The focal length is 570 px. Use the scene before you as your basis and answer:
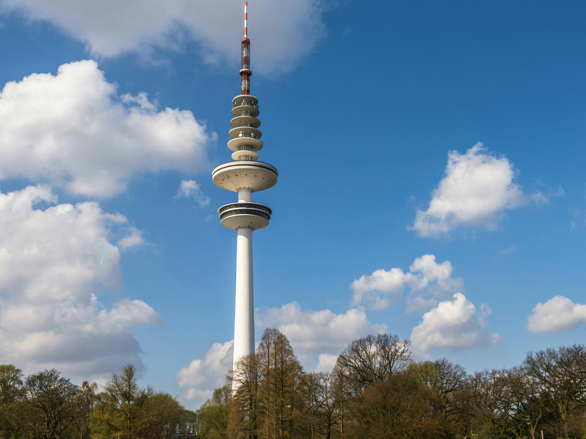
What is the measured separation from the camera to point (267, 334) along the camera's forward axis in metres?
64.8

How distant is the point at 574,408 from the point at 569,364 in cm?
566

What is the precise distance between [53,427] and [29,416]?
30.2 ft

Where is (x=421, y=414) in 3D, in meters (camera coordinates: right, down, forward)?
(14.09, 21.49, 62.04)

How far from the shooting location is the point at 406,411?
60.6 m

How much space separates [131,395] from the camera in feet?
212

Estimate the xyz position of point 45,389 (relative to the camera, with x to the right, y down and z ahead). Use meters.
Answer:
(-32.95, 22.70, 74.90)

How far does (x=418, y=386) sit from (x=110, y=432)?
3535 cm

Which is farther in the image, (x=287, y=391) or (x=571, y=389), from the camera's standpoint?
(x=571, y=389)

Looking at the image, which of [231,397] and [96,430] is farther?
[231,397]

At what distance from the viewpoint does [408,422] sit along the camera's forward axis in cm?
5947

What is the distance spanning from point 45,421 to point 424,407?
1805 inches

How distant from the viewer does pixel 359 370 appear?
79048 millimetres

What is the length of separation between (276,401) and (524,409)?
40518mm

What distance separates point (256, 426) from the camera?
6210 centimetres

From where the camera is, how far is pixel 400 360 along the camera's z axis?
262ft

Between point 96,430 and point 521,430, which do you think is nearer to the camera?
point 96,430

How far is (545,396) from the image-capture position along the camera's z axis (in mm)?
77425

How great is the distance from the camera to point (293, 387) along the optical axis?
195 feet

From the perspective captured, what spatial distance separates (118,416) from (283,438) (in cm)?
1862

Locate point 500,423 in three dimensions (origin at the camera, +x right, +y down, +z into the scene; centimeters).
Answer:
(2920, 2887, 7979)
